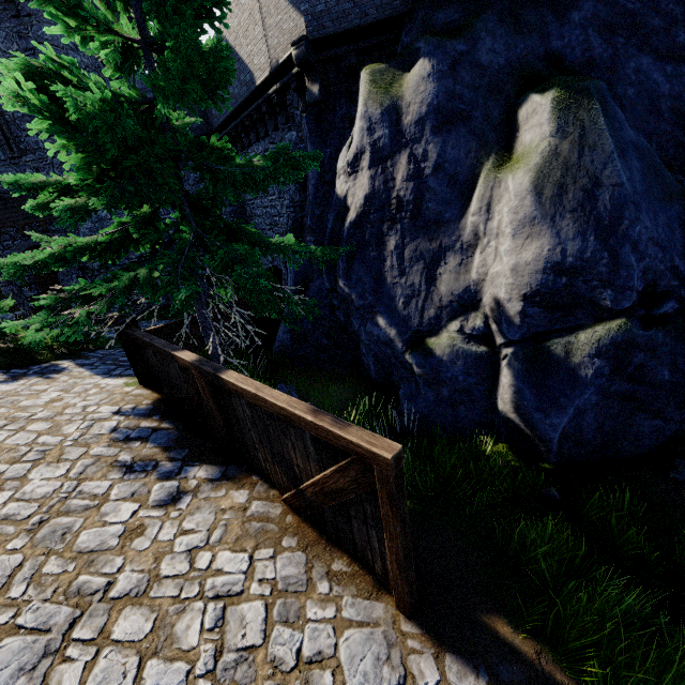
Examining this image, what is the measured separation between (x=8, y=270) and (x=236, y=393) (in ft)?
17.9

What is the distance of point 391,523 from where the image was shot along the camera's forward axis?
269 cm

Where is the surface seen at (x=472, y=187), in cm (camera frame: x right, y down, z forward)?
(259, -308, 681)

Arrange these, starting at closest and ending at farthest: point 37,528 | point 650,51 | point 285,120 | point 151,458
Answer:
1. point 37,528
2. point 151,458
3. point 650,51
4. point 285,120

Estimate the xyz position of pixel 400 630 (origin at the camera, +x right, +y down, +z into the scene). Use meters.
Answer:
(0.52, 2.57, 3.05)

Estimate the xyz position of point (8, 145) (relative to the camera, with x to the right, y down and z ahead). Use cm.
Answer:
(-1604, -947, 1642)

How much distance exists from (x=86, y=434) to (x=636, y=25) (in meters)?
12.5

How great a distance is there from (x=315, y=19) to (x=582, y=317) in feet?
30.8

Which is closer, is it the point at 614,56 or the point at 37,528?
the point at 37,528

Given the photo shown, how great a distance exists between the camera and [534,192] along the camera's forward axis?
594 centimetres

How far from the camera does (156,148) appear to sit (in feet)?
17.7

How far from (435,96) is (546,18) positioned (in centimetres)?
268

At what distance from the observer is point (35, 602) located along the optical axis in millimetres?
3109

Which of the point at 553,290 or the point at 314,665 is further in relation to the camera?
the point at 553,290

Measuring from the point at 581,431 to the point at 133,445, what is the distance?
23.7 ft

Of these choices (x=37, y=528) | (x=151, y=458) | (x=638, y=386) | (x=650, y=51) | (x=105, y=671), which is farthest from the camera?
(x=650, y=51)

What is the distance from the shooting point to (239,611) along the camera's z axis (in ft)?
10.2

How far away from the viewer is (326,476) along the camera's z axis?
316 centimetres

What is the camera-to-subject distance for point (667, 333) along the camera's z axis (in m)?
5.61

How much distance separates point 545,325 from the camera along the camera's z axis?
596 cm

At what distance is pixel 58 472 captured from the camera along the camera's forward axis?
450 centimetres

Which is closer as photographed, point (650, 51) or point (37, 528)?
point (37, 528)

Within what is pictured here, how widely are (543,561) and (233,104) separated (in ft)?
55.5
